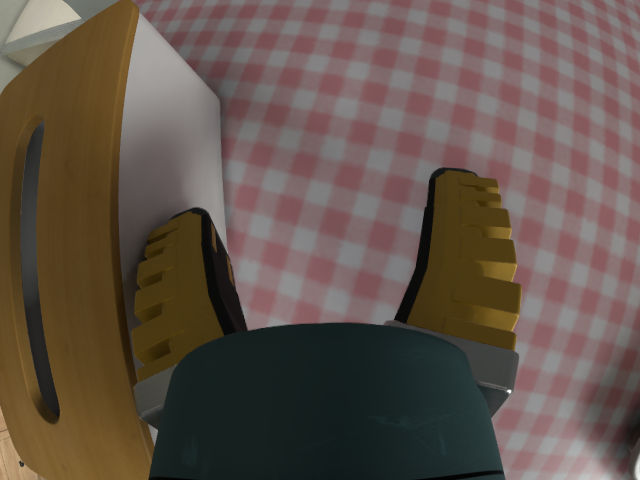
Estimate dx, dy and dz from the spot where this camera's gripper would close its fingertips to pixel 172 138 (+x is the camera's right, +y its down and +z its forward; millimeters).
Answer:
(-66, -42, 12)

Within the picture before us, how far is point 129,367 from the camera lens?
85 mm

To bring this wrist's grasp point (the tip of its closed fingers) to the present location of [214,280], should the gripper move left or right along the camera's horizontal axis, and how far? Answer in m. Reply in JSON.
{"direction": "left", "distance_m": 0.030}

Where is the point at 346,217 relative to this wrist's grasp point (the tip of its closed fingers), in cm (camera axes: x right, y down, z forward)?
(1.4, -0.9, 5.5)

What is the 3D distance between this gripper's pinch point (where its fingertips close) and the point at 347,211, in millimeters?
58

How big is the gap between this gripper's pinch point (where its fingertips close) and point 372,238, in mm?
58

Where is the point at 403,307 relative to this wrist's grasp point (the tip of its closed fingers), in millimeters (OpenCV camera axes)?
(18, 18, -49)

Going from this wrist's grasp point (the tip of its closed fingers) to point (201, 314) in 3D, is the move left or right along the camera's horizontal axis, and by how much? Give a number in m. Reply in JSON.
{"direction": "left", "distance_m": 0.030}

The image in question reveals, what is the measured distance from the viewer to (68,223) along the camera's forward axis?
91 millimetres

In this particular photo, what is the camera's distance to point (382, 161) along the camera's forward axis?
0.562 feet

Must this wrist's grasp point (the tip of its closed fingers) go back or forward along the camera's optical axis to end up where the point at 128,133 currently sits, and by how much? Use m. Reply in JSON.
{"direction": "back", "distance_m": 0.019}

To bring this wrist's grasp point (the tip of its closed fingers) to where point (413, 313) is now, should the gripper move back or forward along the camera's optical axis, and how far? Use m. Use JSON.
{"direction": "back", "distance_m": 0.052}

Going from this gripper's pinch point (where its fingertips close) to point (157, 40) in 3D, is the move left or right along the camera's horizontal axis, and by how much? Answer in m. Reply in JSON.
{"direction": "left", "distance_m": 0.074}

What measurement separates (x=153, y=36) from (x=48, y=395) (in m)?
0.211

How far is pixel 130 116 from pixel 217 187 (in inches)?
3.09

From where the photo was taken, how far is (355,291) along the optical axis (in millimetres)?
170

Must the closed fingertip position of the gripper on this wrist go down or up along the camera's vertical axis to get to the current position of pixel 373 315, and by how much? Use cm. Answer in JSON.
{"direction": "down", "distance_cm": 4.3}

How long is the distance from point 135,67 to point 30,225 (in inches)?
5.20

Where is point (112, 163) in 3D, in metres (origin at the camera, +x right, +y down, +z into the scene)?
(-0.068, -0.025, 0.090)

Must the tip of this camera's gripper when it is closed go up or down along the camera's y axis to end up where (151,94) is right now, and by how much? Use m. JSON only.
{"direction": "up", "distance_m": 0.057}
